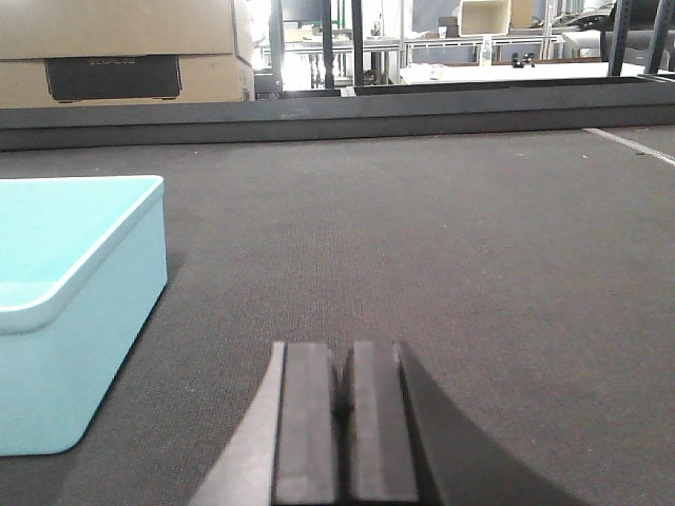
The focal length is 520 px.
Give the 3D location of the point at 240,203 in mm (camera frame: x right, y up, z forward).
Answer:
(-127, 43, 682)

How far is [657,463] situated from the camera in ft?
0.900

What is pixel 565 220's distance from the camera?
0.588 m

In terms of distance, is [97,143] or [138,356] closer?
[138,356]

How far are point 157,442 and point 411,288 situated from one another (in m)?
0.243

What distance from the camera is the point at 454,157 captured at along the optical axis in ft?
2.781

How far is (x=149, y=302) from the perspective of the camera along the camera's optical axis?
42.9cm

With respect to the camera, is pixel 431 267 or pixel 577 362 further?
pixel 431 267

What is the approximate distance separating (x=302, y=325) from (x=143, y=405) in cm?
12.5

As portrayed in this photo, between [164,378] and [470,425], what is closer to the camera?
[470,425]

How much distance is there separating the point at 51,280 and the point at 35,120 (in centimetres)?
64.0

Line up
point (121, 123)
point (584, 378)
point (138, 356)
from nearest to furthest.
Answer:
point (584, 378) → point (138, 356) → point (121, 123)

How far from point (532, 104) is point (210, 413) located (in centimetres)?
88.2

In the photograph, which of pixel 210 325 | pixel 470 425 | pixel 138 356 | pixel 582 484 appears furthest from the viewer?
pixel 210 325

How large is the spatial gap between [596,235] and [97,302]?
0.474m

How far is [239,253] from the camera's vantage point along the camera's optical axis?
53.4 centimetres

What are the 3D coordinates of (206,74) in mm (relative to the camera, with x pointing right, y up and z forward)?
(-248, 307, 986)

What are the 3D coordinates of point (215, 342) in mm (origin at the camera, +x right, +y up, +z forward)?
(-89, -78, 383)

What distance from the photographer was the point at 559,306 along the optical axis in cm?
42.1

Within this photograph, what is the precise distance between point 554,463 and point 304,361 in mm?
234

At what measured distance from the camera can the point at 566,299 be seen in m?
0.430

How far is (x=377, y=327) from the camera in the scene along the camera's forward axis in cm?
40.0

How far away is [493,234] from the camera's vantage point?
55.9 cm
